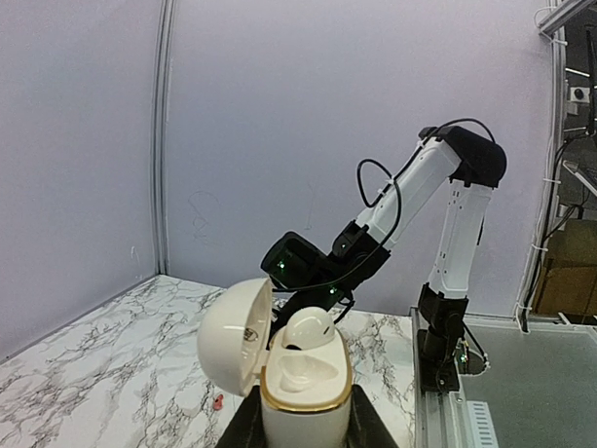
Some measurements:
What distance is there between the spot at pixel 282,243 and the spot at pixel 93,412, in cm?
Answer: 38.8 centimeters.
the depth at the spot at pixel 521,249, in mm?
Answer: 659 millimeters.
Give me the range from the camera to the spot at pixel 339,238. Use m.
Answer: 0.490 meters.
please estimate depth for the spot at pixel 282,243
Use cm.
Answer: 45.4 centimeters.
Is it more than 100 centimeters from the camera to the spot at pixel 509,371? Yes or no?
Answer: No.
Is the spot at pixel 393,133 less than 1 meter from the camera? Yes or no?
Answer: Yes.
